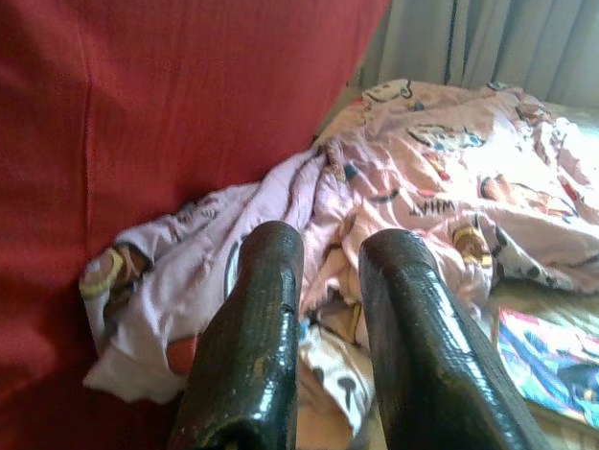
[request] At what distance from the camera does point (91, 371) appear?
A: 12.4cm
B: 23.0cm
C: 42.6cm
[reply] C
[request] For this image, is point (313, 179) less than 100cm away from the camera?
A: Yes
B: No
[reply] A
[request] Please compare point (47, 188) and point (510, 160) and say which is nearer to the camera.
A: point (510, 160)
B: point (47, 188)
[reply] B
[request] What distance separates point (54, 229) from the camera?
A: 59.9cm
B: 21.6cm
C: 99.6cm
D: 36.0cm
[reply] D
